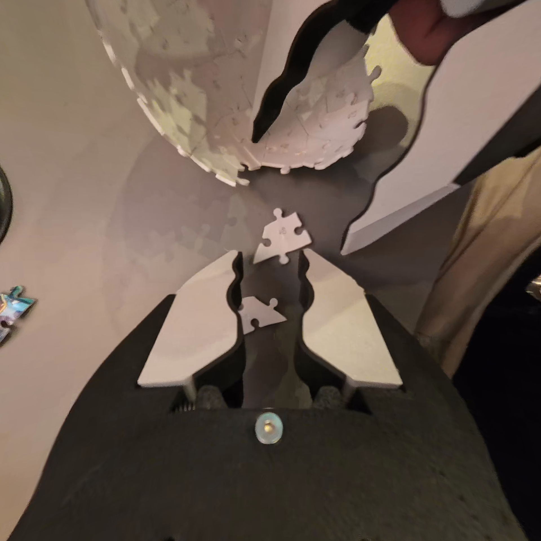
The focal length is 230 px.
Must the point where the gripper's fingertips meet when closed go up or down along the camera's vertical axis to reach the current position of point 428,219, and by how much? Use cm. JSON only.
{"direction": "up", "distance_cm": 2.5}

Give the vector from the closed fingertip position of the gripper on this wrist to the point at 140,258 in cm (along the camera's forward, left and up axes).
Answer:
(0.9, 8.7, -0.2)

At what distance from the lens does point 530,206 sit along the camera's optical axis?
0.162 metres

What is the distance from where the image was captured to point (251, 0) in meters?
0.124

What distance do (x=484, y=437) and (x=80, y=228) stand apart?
28.9 cm

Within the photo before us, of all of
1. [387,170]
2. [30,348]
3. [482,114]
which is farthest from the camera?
[30,348]

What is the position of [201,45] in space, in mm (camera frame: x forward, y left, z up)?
(123, 38, 122)

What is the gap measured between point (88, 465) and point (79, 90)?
0.216m

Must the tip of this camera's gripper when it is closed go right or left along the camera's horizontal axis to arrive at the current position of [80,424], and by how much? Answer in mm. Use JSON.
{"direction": "left", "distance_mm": 45}

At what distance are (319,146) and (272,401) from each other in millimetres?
164

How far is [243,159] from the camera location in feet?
0.471

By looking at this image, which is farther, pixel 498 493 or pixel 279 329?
pixel 279 329

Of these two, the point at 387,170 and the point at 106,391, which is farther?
the point at 387,170

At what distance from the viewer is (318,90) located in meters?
0.139

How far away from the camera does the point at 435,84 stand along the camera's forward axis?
7.0 centimetres

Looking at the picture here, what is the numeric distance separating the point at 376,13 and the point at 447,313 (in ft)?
0.558

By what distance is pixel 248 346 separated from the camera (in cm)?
15.0

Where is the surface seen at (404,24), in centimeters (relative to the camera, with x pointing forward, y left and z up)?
(10.5, -6.2, 11.4)

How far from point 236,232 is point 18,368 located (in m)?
0.167

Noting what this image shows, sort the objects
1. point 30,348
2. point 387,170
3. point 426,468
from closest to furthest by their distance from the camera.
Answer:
point 426,468 → point 387,170 → point 30,348

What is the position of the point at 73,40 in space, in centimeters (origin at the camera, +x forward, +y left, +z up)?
(15.5, 13.4, 15.7)

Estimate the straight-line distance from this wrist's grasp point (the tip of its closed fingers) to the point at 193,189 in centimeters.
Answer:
7.0

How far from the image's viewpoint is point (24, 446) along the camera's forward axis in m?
0.146

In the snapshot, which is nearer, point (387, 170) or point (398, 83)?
point (387, 170)

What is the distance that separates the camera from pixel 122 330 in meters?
0.149

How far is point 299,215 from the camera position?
6.06 inches

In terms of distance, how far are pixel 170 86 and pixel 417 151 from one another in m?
0.121
